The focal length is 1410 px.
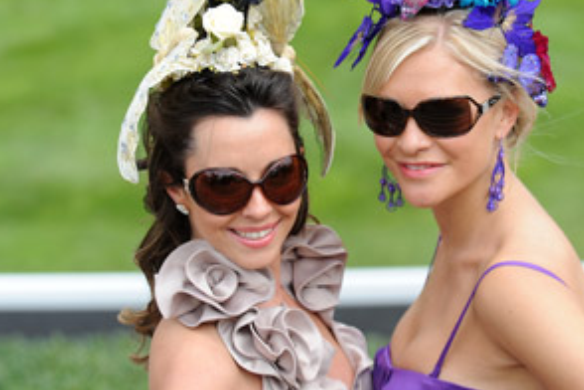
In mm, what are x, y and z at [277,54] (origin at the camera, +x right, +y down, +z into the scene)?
(-35, -327, 3300)

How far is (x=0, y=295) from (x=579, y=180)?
17.8ft

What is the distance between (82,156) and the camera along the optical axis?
445 inches

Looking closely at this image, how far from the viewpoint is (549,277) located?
3.14 metres

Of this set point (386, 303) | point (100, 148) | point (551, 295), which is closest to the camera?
point (551, 295)

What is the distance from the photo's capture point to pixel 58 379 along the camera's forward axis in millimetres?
6289

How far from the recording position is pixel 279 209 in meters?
3.21

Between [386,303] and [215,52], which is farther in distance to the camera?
[386,303]

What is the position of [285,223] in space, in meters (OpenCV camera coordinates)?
(-0.02, 0.07, 3.27)

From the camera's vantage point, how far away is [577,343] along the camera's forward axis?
2.96 metres

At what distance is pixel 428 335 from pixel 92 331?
4.37 m

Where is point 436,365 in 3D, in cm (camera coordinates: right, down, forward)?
(34, 40, 336)

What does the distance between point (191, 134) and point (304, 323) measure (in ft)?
1.75

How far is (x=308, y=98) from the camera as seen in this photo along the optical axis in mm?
3389

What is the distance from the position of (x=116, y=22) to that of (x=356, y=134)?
3.00 m

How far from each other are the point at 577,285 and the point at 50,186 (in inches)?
318

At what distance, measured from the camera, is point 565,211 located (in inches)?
401

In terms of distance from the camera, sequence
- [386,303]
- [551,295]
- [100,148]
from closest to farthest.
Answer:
1. [551,295]
2. [386,303]
3. [100,148]

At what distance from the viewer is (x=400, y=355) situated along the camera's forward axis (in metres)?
3.50

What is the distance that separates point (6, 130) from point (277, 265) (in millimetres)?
8714

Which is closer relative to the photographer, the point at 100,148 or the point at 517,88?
the point at 517,88

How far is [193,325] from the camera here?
313cm
